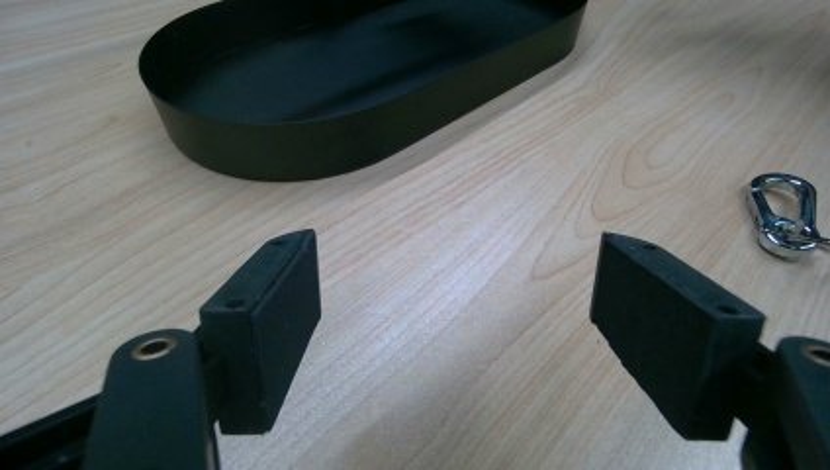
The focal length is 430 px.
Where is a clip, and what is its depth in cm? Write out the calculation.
Location: (791, 239)
Edges: (755, 223), (815, 207)
Size in the image = √((815 - 755)² + (223 - 207)²) = 62 px
Real size ≈ 2.4 cm
Depth = focal length × real size / size in the image = 430 × 2.4 / 62 = 16.6 cm
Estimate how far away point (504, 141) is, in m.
0.22
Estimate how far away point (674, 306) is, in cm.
7.3
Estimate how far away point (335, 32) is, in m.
0.29
